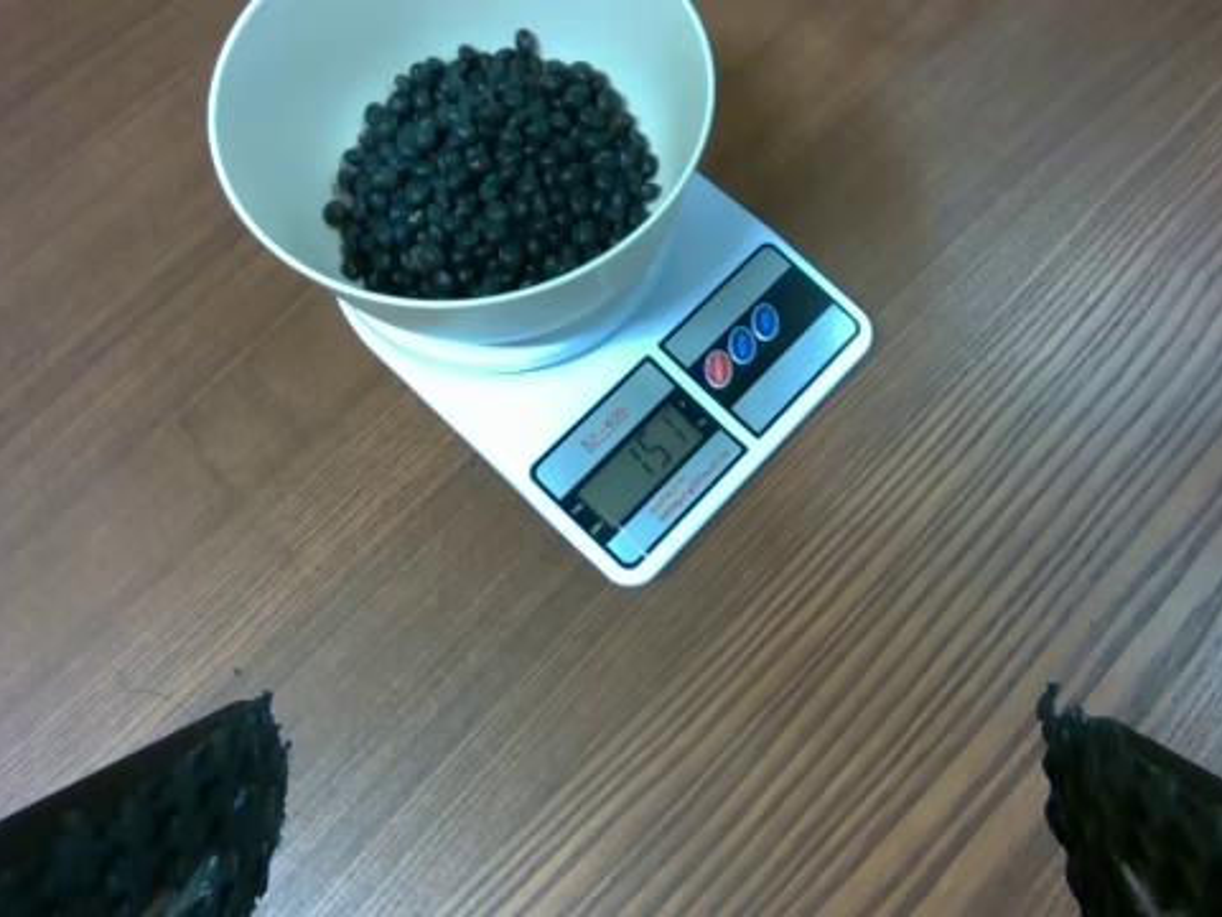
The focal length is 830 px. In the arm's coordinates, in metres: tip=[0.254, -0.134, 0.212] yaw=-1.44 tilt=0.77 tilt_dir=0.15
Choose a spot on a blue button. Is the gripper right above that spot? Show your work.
Blue button: at (765, 319)
Where the gripper would land: (689, 737)
Error right in the picture ≈ 0.030 m
Error up in the picture ≈ 0.164 m
Picture right, in the arm's axes = (cos(yaw), sin(yaw)) = (cos(-1.44), sin(-1.44)) = (0.130, -0.991)
Picture up, in the arm's axes = (-sin(yaw), cos(yaw)) = (0.991, 0.130)
Move = error right × picture right + error up × picture up = 0.030 × (0.130, -0.991) + 0.164 × (0.991, 0.130) = (0.166, -0.008) m
Goal = tip + move = (0.254, -0.134) + (0.166, -0.008) = (0.420, -0.142) m
Distance to move = √(0.166² + (-0.008)²) = 0.166 m
Lined up (within 0.02 m)? 0.166 ≥ 0.02, so no
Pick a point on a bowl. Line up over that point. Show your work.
Bowl: at (316, 52)
Where the gripper would land: (689, 737)
Error right in the picture ≈ -0.141 m
Error up in the picture ≈ 0.241 m
Picture right, in the arm's axes = (cos(yaw), sin(yaw)) = (cos(-1.44), sin(-1.44)) = (0.130, -0.991)
Picture up, in the arm's axes = (-sin(yaw), cos(yaw)) = (0.991, 0.130)
Move = error right × picture right + error up × picture up = -0.141 × (0.130, -0.991) + 0.241 × (0.991, 0.130) = (0.221, 0.171) m
Goal = tip + move = (0.254, -0.134) + (0.221, 0.171) = (0.475, 0.037) m
Distance to move = √(0.221² + 0.171²) = 0.279 m
Lined up to begin with (within 0.02 m)? 0.279 ≥ 0.02, so no
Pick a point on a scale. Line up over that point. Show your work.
Scale: at (627, 416)
Where the gripper would land: (689, 737)
Error right in the picture ≈ -0.026 m
Error up in the picture ≈ 0.119 m
Picture right, in the arm's axes = (cos(yaw), sin(yaw)) = (cos(-1.44), sin(-1.44)) = (0.130, -0.991)
Picture up, in the arm's axes = (-sin(yaw), cos(yaw)) = (0.991, 0.130)
Move = error right × picture right + error up × picture up = -0.026 × (0.130, -0.991) + 0.119 × (0.991, 0.130) = (0.115, 0.041) m
Goal = tip + move = (0.254, -0.134) + (0.115, 0.041) = (0.369, -0.093) m
Distance to move = √(0.115² + 0.041²) = 0.122 m
Lined up to begin with (within 0.02 m)? 0.122 ≥ 0.02, so no
